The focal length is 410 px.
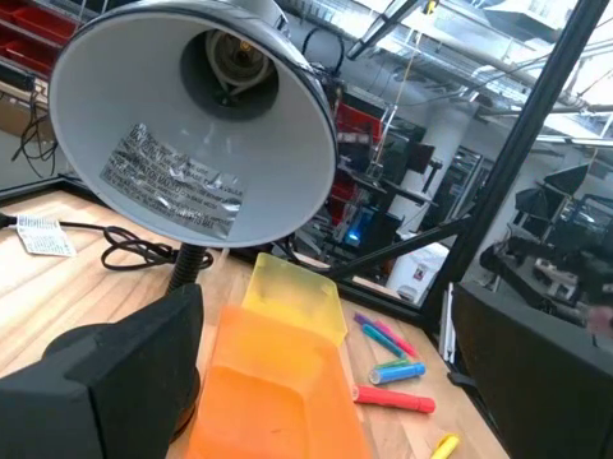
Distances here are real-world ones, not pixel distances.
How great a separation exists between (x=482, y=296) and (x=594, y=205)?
4.826 m

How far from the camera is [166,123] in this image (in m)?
0.248

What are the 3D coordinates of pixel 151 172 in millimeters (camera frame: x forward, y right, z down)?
(243, -92, -34)

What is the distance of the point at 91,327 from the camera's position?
1.159 ft

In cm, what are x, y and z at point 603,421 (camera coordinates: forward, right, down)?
(6.3, 4.5, 2.9)

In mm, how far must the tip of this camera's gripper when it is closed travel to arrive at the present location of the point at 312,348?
346

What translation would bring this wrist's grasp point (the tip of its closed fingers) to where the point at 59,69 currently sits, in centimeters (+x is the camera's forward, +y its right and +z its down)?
(5.4, -10.7, -8.5)

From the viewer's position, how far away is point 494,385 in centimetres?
8.9

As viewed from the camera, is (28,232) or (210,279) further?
(210,279)

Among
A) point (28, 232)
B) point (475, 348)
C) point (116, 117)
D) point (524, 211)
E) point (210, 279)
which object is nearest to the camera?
point (475, 348)

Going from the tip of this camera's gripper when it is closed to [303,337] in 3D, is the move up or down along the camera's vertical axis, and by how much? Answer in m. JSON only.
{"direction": "down", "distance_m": 0.094}

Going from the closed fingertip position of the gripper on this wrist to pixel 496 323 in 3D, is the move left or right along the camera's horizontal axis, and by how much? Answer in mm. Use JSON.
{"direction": "right", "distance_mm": 34}

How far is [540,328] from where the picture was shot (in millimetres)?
79

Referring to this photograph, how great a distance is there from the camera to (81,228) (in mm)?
599

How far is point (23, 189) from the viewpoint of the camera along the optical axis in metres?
0.613

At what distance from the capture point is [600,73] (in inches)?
153.25

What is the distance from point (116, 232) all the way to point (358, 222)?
11.262 feet

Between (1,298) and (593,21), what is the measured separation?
3.076 feet

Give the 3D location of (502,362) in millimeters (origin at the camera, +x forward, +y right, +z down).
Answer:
(87, 41, 28)

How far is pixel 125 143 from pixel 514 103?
5177mm

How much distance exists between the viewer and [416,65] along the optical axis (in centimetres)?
464.0

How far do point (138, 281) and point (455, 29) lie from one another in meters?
4.671

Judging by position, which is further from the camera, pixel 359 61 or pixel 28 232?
pixel 359 61

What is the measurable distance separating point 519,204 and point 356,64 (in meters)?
2.303

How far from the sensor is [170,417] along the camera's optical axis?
0.084 m

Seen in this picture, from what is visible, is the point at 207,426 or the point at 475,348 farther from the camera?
the point at 207,426

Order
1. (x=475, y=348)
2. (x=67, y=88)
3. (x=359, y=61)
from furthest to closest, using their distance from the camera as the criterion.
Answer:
(x=359, y=61) → (x=67, y=88) → (x=475, y=348)
